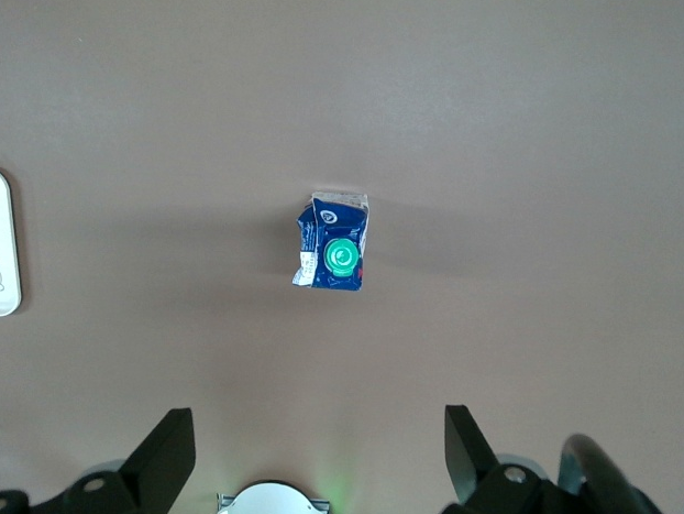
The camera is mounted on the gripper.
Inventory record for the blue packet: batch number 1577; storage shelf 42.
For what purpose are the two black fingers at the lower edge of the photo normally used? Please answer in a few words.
Gripping and picking up objects.
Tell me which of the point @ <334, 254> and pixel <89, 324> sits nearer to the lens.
The point @ <334, 254>.
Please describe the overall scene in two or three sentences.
A small, shiny blue packet with a green circular design lies on a plain greyish-beige surface. Part of a white object with rounded corners is visible at the left edge. Two black gripper fingers and a white rounded object appear along the bottom of the view.
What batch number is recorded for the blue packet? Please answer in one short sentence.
The recorded batch number for the blue packet is 1577.
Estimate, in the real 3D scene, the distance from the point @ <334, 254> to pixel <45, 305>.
50.7cm.
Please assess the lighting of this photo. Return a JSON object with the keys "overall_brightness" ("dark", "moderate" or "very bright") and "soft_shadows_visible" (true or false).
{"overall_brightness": "moderate", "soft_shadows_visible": true}
